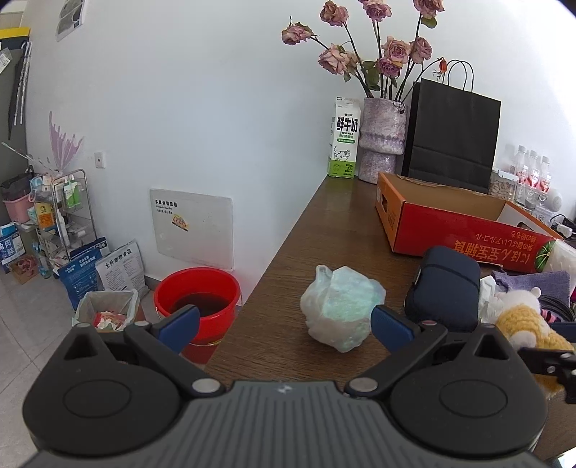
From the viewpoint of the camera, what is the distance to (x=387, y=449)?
37mm

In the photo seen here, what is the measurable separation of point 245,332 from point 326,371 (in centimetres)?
7.4

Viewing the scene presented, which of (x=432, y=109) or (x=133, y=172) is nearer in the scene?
(x=432, y=109)

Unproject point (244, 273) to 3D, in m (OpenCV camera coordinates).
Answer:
(-0.174, 0.139, 1.130)

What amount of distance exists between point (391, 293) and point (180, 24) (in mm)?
1142

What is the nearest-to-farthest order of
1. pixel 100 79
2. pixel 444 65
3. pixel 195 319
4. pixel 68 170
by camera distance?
pixel 195 319 < pixel 444 65 < pixel 100 79 < pixel 68 170

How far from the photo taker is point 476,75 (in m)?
0.56

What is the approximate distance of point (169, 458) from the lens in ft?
0.11

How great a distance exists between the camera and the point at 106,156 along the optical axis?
43.21 inches

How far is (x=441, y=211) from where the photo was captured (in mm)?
299

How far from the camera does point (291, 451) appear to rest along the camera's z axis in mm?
39

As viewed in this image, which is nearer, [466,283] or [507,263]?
[466,283]

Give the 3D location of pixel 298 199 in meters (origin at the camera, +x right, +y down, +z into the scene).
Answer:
(0.043, -0.141, 0.928)

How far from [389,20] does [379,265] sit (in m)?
0.78

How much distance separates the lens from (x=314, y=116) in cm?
79.1

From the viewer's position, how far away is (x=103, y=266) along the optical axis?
1.04m

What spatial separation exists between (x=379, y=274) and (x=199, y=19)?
1.06m

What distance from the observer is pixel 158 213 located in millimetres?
1131

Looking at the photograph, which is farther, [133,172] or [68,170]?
[68,170]

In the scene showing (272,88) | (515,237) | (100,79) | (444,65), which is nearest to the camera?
(515,237)

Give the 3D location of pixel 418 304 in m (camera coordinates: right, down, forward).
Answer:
(0.108, 0.053, 0.197)

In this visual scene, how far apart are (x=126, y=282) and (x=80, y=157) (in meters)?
0.78

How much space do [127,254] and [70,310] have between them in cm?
49.0
